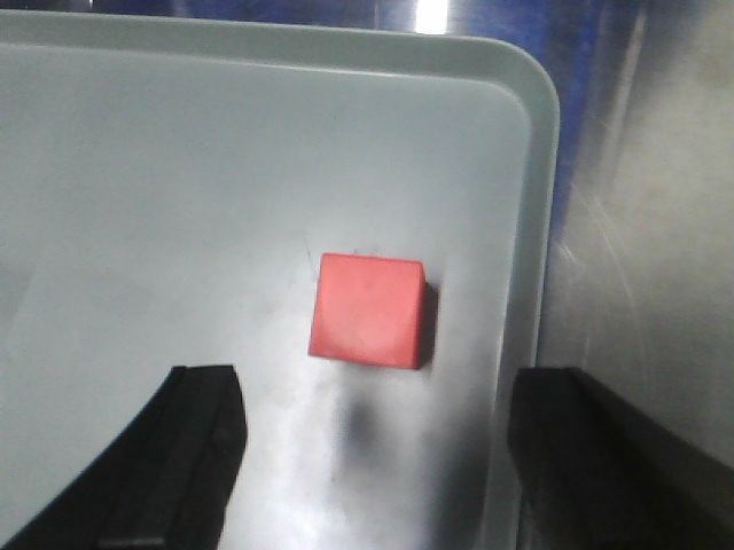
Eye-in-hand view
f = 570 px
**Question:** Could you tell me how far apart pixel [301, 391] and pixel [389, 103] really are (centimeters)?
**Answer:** About 12.6 cm

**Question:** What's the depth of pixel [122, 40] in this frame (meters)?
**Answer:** About 0.270 m

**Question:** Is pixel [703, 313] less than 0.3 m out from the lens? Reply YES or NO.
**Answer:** YES

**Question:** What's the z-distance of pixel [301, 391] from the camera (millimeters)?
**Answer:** About 222 mm

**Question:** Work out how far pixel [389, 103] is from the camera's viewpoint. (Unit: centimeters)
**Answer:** About 24.6 cm

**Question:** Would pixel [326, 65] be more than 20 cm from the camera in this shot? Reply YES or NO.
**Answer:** YES

